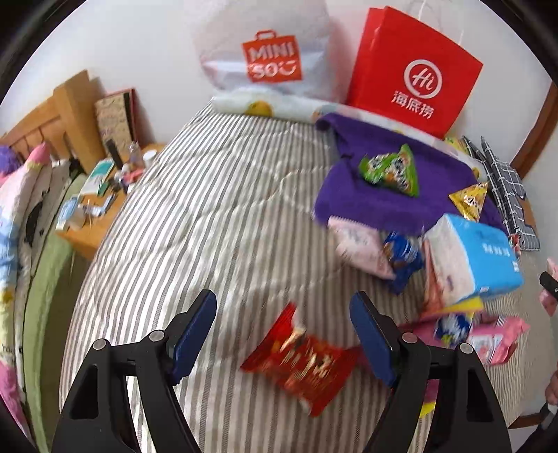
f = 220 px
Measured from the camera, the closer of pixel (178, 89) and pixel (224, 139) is pixel (224, 139).
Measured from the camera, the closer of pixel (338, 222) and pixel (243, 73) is pixel (338, 222).
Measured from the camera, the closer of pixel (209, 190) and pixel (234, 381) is pixel (234, 381).
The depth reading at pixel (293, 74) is 0.290 m.
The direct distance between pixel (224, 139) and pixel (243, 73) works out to 0.134 m.
